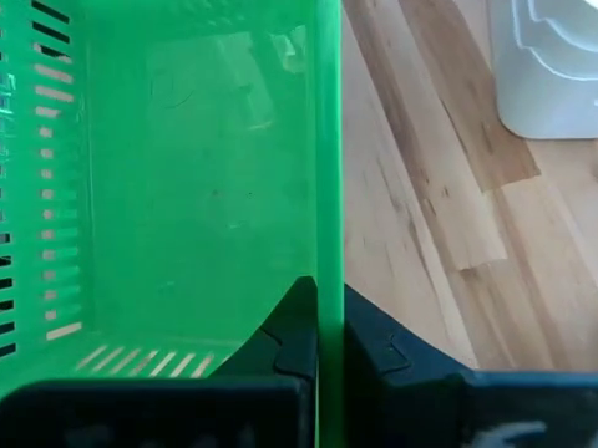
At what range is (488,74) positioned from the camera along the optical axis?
1.064ft

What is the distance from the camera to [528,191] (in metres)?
0.294

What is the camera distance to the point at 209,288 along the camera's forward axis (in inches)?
7.86

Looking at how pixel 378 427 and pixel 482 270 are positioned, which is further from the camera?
pixel 482 270

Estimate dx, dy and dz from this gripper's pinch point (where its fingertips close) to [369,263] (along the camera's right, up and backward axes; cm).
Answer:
(4.5, -0.9, -18.3)

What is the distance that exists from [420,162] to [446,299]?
103mm

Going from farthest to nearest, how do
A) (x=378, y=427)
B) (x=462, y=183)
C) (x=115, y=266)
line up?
1. (x=462, y=183)
2. (x=115, y=266)
3. (x=378, y=427)

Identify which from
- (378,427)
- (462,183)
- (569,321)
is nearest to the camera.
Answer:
(378,427)

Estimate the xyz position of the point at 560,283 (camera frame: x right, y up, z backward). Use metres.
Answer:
(0.173, -0.039, -0.274)

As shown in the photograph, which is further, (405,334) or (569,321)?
(569,321)

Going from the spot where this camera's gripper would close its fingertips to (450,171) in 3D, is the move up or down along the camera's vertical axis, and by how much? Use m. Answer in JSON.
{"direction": "up", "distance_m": 0.058}

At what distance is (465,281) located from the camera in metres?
0.281

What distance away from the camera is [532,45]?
0.235 meters

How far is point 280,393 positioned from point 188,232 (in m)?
0.177

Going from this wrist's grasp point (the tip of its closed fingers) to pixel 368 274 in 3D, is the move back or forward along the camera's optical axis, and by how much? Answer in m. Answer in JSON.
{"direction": "forward", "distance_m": 0.181}

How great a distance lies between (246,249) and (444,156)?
0.187 metres

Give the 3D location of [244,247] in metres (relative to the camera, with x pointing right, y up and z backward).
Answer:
(-0.027, -0.011, -0.197)

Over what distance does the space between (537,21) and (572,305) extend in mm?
176

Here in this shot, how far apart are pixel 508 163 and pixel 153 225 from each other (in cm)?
25.2

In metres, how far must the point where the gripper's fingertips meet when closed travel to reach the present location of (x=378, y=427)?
0.049

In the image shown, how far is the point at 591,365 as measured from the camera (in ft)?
0.846

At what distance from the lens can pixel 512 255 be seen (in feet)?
0.926

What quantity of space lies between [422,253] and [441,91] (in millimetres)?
133

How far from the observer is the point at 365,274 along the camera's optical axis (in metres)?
0.291

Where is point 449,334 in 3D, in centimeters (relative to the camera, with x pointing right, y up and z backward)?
(10.0, -7.4, -27.3)

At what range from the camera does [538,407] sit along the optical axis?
0.036m
